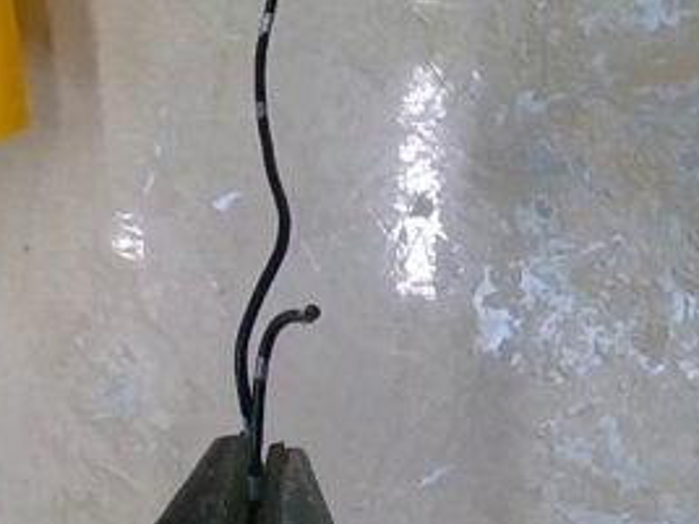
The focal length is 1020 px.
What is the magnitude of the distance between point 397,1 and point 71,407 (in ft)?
0.453

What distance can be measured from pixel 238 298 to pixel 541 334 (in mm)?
72

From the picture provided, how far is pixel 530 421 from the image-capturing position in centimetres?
23.4

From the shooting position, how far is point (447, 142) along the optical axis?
0.717ft

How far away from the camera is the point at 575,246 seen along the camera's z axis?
21.8 cm

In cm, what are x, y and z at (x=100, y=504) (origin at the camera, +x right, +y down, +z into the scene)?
(-6.9, 6.7, 27.7)

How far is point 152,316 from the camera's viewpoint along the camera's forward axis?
0.831ft

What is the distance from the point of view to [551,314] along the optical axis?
0.224 meters

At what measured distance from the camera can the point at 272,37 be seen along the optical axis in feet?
0.729

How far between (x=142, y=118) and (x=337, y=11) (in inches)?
2.11

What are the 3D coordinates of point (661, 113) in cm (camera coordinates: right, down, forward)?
(6.2, -2.9, 20.5)

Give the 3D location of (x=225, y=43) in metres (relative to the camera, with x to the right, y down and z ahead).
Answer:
(-0.027, -0.048, 0.226)

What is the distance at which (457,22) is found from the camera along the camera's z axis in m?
0.210

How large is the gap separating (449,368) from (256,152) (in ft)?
0.218

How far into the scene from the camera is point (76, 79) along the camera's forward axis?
23.9cm

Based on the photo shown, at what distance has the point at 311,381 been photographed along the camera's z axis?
24.6 centimetres

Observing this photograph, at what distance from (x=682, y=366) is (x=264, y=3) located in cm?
11.9

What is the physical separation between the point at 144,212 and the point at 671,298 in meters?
0.122
